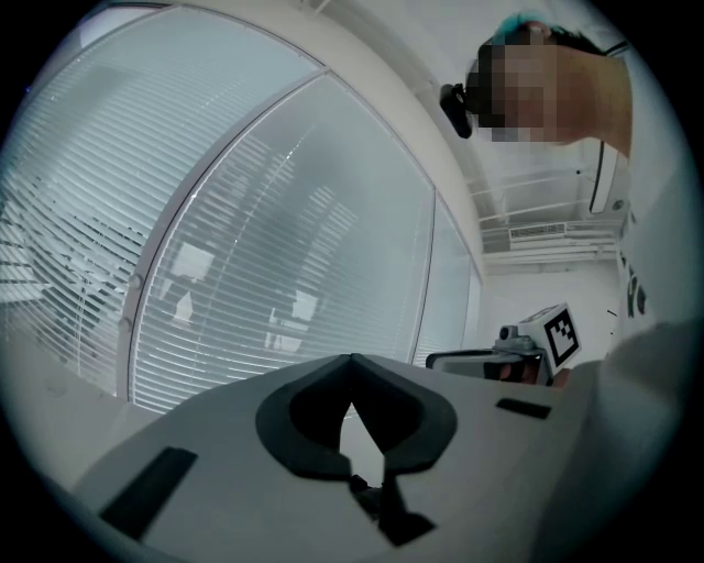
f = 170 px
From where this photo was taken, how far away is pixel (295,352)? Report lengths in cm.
The camera is 43.4 centimeters from pixel (295,352).
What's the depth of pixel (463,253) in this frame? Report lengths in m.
Estimated at 1.568 meters.
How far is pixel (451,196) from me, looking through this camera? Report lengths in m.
It's about 1.432 meters away.
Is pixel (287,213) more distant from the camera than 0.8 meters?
no
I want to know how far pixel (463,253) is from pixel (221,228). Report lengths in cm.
My estimate is 195.5 centimeters.
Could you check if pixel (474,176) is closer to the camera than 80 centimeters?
no
